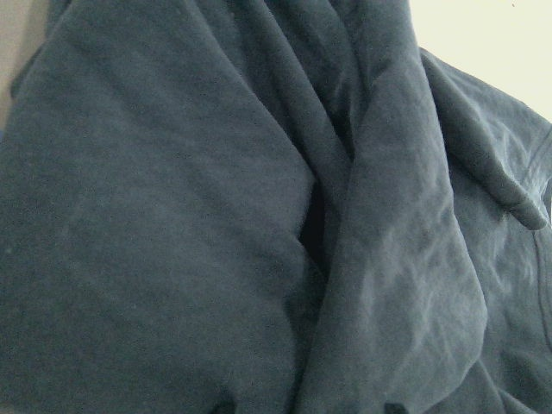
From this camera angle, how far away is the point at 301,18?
195 mm

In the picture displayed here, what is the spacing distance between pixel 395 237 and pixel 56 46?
0.144m

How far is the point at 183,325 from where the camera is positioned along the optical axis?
138 mm

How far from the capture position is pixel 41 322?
0.120m

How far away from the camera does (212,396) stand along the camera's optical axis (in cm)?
13.7

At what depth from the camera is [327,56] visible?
19.2cm

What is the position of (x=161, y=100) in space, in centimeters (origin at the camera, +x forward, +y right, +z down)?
(15.5, -4.5, -4.1)

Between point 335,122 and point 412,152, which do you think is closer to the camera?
point 412,152

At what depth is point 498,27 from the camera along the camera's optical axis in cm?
36.1

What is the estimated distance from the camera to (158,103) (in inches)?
6.08

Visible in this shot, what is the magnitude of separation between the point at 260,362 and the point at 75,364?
62 mm

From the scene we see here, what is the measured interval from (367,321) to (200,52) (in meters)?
0.127

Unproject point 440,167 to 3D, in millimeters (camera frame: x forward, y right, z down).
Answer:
(172, 70, -16)

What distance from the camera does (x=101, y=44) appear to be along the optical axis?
0.486 ft

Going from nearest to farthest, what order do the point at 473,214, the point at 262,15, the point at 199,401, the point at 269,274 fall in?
the point at 199,401
the point at 269,274
the point at 262,15
the point at 473,214

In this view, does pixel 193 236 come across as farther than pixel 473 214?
No

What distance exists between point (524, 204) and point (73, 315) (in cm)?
24.4

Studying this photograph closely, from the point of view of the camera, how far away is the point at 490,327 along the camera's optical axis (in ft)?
0.717

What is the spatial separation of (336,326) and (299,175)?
0.065 meters

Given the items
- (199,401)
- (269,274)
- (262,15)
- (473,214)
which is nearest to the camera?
(199,401)

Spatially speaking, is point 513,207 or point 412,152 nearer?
point 412,152

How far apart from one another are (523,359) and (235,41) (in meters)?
0.223

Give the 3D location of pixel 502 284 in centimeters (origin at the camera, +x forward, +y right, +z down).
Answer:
(23.0, 13.0, 4.5)
